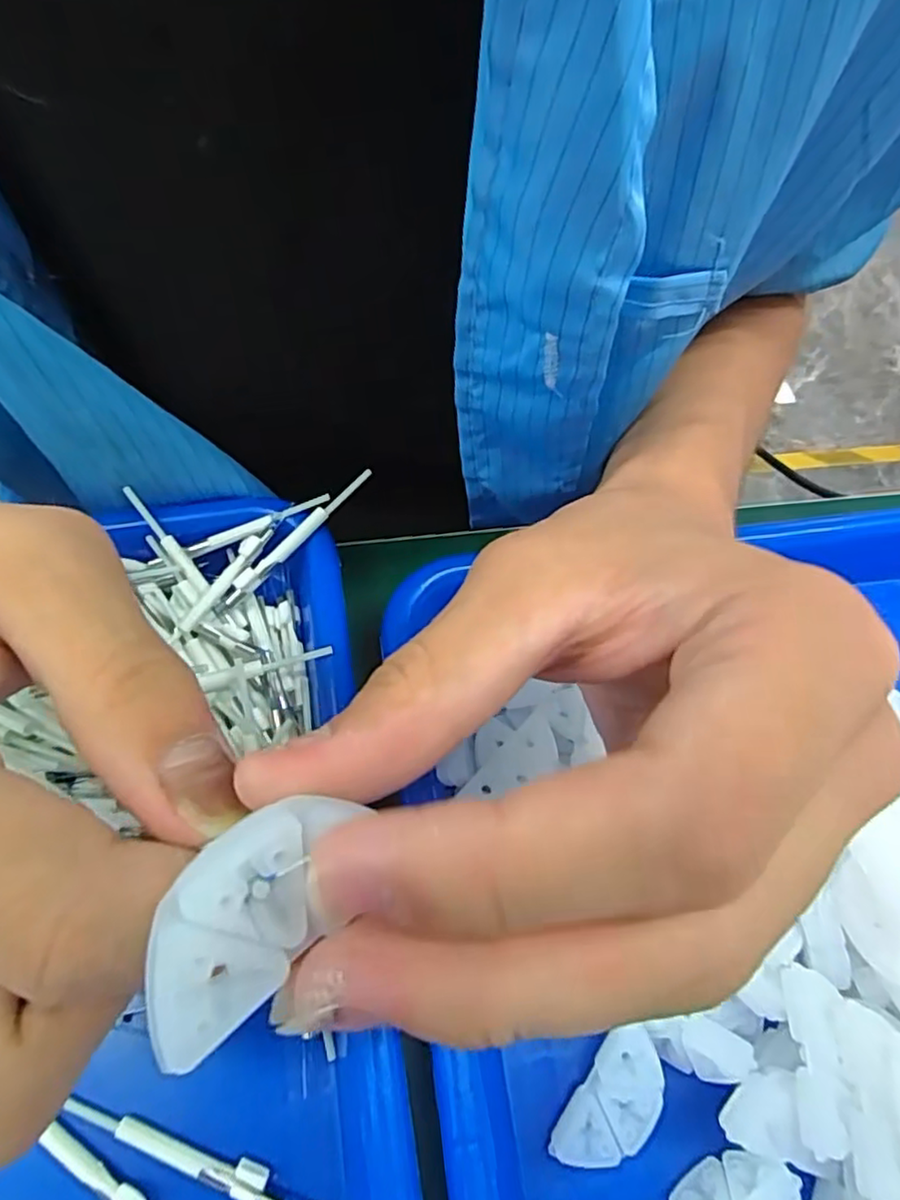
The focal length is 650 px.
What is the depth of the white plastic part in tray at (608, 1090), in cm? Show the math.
Opposite edges: (644, 1027), (564, 1165)
Actual span ≈ 4.3 cm
Span in pixels = √((644 - 564)² + (1165 - 1027)²) = 160 px
Distance = focal length · actual span / span in pixels = 650 · 4.3 / 160 = 17.5 cm
